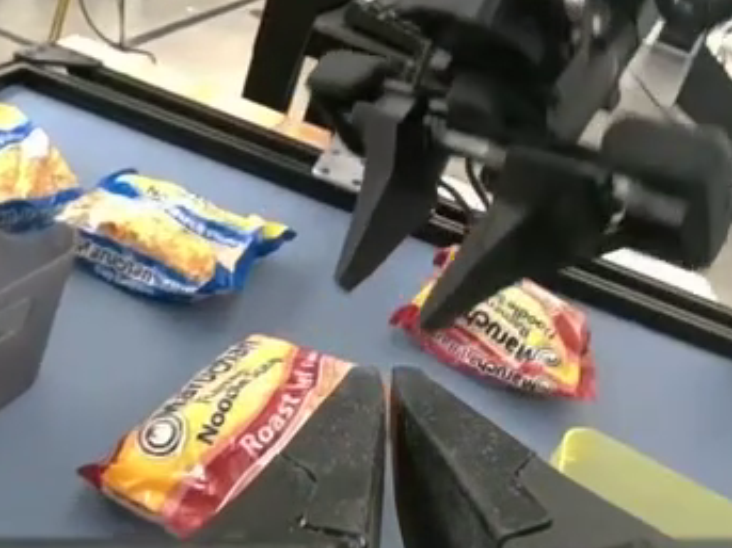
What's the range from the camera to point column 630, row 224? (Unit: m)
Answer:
roughly 0.261 m
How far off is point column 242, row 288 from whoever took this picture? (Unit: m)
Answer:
roughly 0.467 m
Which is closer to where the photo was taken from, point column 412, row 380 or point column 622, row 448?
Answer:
point column 412, row 380
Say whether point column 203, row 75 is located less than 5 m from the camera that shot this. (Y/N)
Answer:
Y
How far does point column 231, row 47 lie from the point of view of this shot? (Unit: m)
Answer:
roughly 3.614 m
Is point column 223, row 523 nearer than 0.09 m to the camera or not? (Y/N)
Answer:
Y
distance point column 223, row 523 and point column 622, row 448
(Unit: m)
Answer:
roughly 0.329 m
